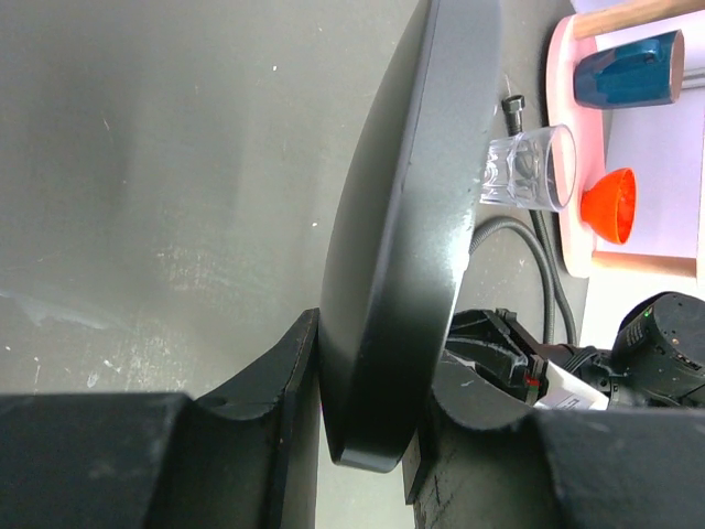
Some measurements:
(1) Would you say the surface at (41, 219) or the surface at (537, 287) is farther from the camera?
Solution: the surface at (537, 287)
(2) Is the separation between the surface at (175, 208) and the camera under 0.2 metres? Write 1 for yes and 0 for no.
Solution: 0
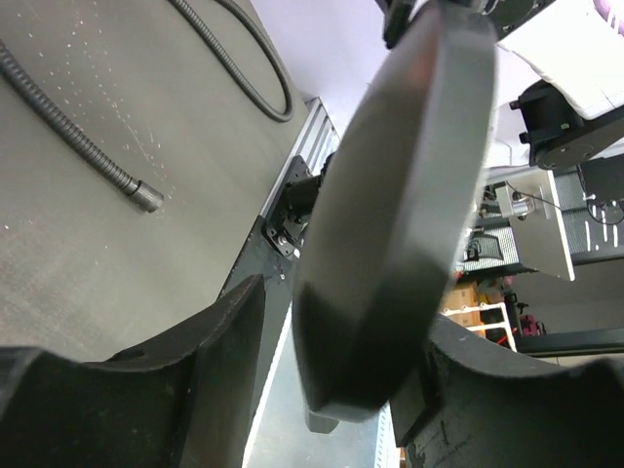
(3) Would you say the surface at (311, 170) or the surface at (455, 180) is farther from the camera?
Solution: the surface at (311, 170)
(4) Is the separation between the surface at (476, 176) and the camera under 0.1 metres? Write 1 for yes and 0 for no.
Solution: 1
